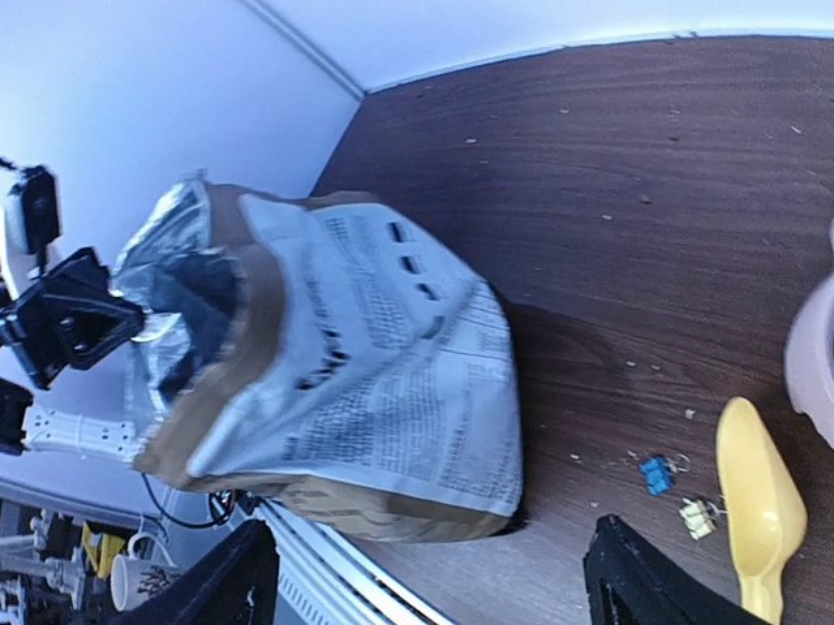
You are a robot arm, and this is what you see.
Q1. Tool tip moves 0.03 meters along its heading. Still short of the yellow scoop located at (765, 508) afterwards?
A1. yes

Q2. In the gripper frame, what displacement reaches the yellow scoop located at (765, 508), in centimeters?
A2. 20.4 centimeters to the right, 10.0 centimeters down, 6.6 centimeters forward

